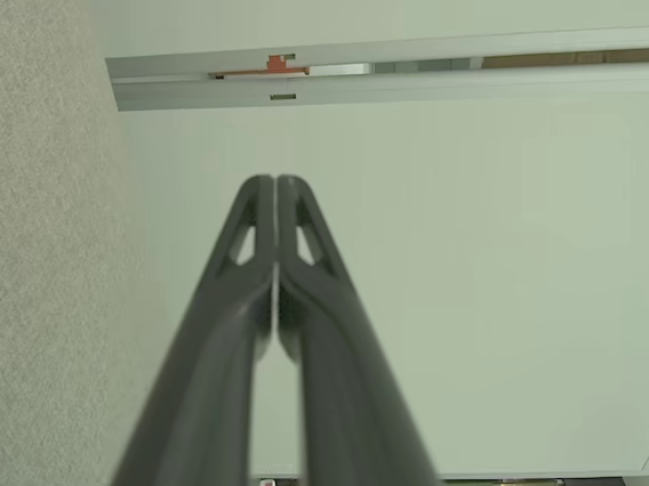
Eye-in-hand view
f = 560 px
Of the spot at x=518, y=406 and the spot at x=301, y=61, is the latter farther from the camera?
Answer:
no
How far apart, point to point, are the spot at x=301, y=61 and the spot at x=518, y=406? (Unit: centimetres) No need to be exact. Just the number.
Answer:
83
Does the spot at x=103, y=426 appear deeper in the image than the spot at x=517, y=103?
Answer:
no
